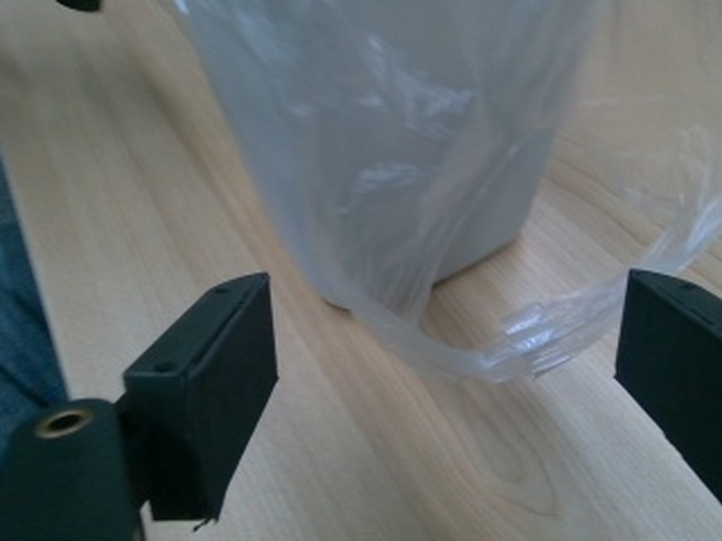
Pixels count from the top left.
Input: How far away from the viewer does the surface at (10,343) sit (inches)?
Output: The camera is 11.5 inches from the surface at (10,343).
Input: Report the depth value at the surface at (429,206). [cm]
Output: It's roughly 16.2 centimetres from the lens.
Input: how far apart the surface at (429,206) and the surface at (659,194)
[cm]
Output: 13.4 centimetres
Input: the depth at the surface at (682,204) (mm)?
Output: Maybe 215 millimetres.
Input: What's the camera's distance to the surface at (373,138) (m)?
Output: Looks like 0.136 metres.
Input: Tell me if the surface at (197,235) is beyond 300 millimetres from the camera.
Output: no
